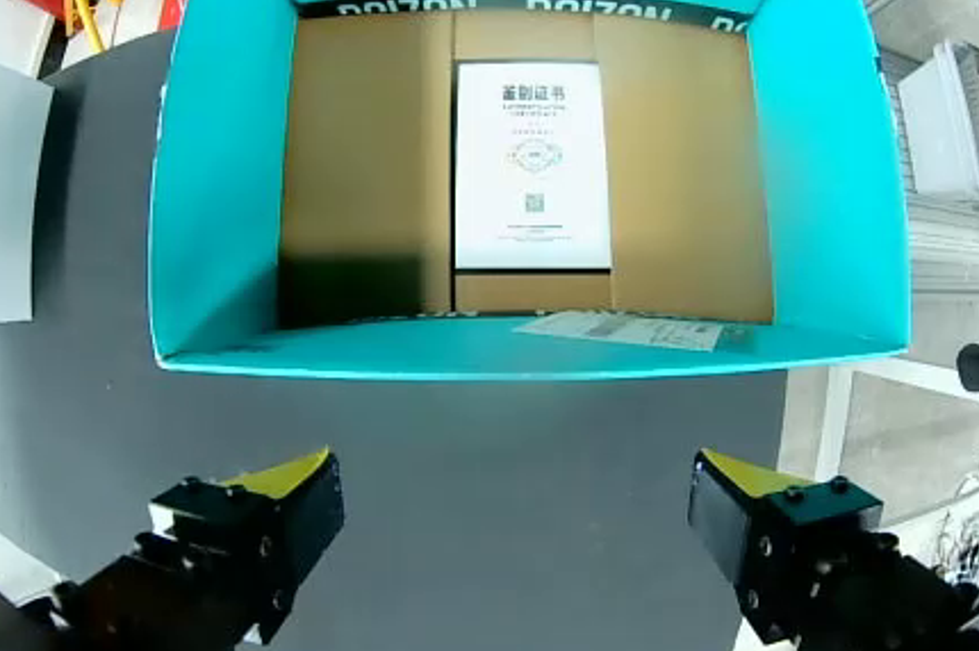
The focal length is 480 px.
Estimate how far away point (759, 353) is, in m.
0.22
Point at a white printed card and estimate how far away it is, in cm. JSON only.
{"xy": [531, 162], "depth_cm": 34.8}
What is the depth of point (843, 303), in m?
0.26
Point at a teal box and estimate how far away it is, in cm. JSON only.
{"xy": [219, 92], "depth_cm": 24.0}
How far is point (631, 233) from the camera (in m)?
0.35
